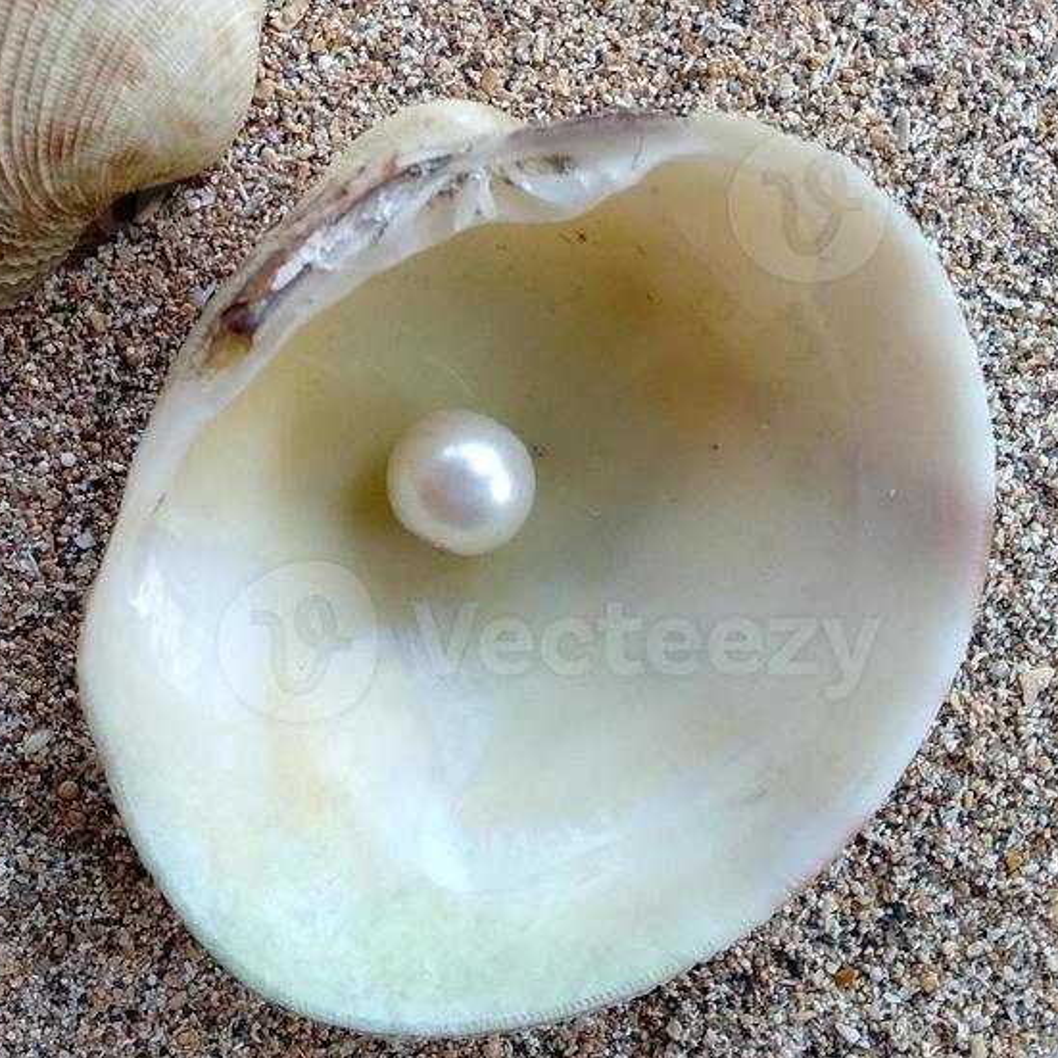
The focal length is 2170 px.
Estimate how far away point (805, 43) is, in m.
0.118
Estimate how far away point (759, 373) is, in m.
0.109
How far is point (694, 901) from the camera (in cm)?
10.6
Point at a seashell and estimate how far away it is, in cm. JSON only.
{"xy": [540, 563], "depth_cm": 11.5}
